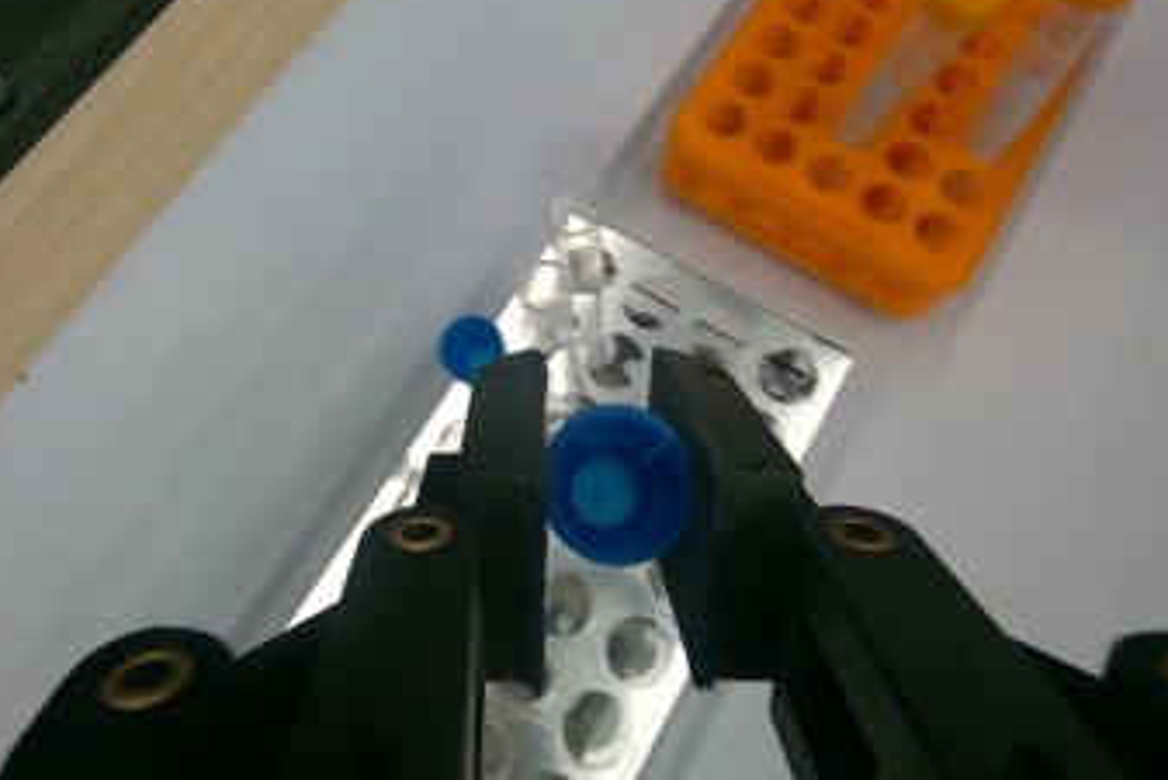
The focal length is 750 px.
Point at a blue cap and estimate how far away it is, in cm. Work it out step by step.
Pixel: (615, 459)
Endpoints: (618, 407), (618, 563)
Size in pixels = 563 - 407 = 156 px
Actual size ~ 1.8 cm
Depth = focal length * actual size / size in pixels = 750 * 1.8 / 156 = 8.7 cm
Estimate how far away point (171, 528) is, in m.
0.291
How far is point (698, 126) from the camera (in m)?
0.288
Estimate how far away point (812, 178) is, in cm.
29.2
